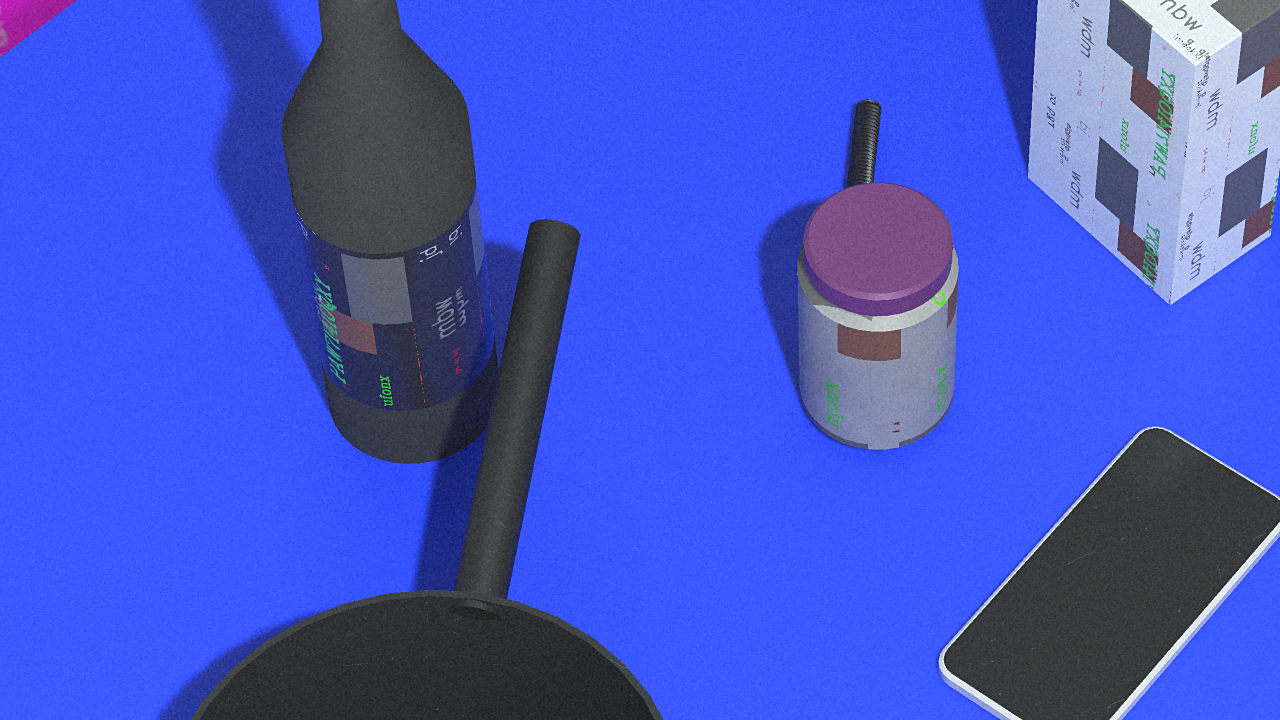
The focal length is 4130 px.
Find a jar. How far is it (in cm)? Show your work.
Location: (877, 316)
Endpoints: (798, 316), (956, 316)
Apparent size = 956 - 798 = 158 px
Actual size ≈ 6.6 cm
Distance = focal length * actual size / apparent size = 4130 * 6.6 / 158 = 172.5 cm
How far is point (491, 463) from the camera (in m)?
1.64
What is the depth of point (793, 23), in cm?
193.3
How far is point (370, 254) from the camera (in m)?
1.67
